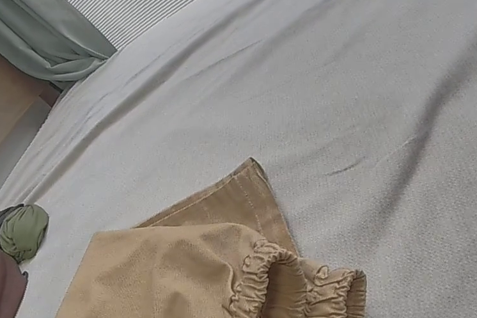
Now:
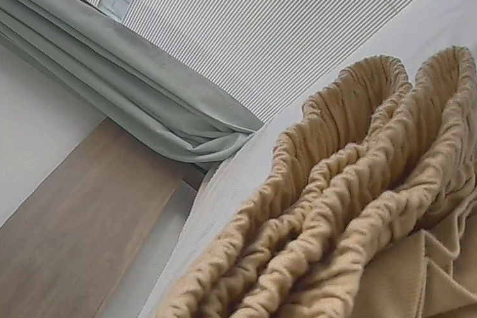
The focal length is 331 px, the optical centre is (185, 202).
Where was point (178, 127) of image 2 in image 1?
[39, 46]
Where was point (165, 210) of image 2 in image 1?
[20, 123]
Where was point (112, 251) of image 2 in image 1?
out of view
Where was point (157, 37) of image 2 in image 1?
out of view
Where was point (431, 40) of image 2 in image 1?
out of view
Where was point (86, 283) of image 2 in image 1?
out of view
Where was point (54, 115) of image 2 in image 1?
out of view
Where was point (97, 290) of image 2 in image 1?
out of view
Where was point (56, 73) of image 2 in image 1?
out of view
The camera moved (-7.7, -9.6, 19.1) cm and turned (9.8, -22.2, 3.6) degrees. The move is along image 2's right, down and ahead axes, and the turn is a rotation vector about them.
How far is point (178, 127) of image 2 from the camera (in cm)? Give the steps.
Match in image 1: (39, 46)
Lens distortion: too large to triangulate
Depth ≈ 120.8 cm
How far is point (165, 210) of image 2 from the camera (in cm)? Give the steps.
Match in image 1: (20, 123)
Lens distortion: too large to triangulate
Depth ≈ 123.3 cm
